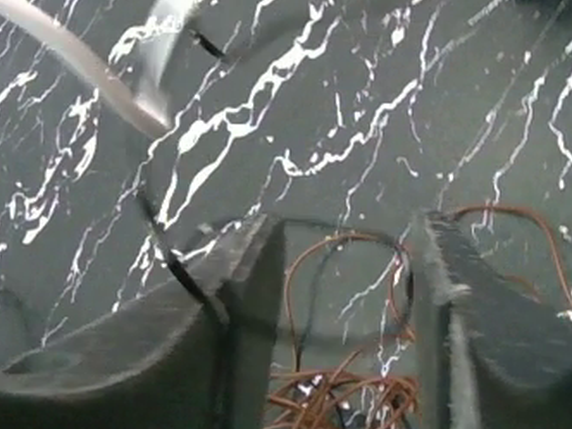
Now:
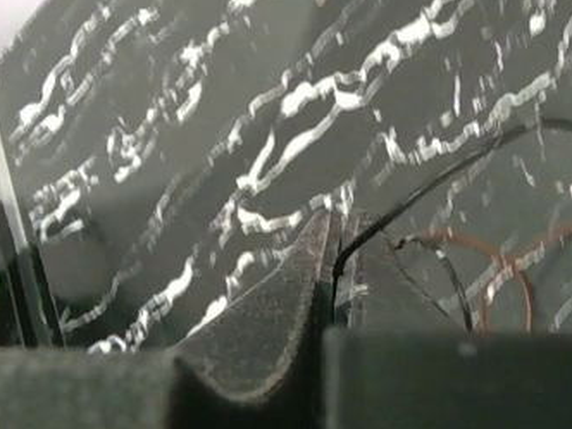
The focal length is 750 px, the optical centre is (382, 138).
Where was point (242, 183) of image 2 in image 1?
[154, 223]
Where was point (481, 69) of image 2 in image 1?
[356, 84]
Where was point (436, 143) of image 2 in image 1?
[328, 157]
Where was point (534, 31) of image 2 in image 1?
[397, 43]
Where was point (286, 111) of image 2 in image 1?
[184, 149]
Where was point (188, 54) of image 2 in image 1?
[77, 110]
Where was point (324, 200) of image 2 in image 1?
[235, 225]
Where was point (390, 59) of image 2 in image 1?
[272, 86]
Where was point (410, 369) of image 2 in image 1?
on the gripper
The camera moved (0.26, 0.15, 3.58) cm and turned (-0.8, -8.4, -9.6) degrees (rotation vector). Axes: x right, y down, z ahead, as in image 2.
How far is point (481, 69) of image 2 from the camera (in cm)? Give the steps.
Match in image 1: (356, 84)
Lens distortion: small
Without the rotation = (356, 84) rotated by (0.8, 8.4, 9.6) degrees = (476, 79)
Disparity in y = 79 - 69 = 10 px
Pixels from centre = 79 - 138 = -59 px
Depth = (focal length * move down - pixels from centre * move ahead) / disparity = (750 * 0.15 - (-59) * 3.58) / 10 = (112.5 - (-211.22)) / 10 = 323.72 / 10 = 32.4 cm
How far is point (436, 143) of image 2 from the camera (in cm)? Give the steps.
Match in image 1: (328, 157)
Lens distortion: small
Without the rotation = (328, 157) rotated by (0.8, 8.4, 9.6) degrees = (436, 146)
Disparity in y = 146 - 143 = 3 px, too small to triangulate
Depth: about 31.5 cm
